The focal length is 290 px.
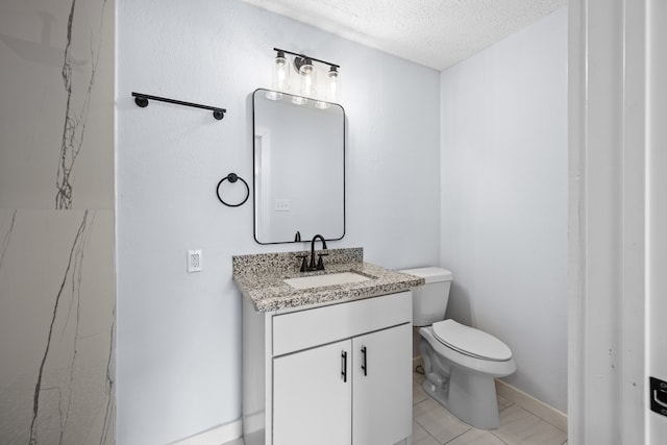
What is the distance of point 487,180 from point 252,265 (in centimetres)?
168

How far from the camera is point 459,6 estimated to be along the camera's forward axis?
5.42 ft

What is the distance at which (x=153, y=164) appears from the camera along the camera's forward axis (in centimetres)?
142

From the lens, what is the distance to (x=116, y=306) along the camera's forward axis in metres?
1.34

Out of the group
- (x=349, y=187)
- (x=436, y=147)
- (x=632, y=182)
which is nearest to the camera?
(x=632, y=182)

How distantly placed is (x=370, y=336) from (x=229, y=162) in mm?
1156

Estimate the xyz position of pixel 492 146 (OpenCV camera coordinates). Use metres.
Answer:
(1.10, -0.53, 2.03)

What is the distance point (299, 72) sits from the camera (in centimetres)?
175

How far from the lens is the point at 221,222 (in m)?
1.57

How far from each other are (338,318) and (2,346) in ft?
4.23

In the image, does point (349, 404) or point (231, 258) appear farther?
point (231, 258)

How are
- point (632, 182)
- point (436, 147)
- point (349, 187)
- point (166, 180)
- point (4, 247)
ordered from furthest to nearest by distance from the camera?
1. point (436, 147)
2. point (349, 187)
3. point (166, 180)
4. point (4, 247)
5. point (632, 182)

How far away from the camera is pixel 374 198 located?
2.09 metres

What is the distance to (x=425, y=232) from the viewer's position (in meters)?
2.32

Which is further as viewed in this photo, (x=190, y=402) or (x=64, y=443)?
(x=190, y=402)

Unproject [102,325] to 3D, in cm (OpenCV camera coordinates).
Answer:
(-101, 45, 129)

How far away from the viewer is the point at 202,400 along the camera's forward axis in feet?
5.01

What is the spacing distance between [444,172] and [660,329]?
7.00ft

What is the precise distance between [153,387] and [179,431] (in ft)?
0.93

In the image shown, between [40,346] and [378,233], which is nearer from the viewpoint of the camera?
[40,346]

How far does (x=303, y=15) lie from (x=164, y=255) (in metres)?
1.55

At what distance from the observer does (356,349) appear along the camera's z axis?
4.45 feet

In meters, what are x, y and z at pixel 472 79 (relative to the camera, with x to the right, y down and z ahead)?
(1.02, -1.05, 2.15)
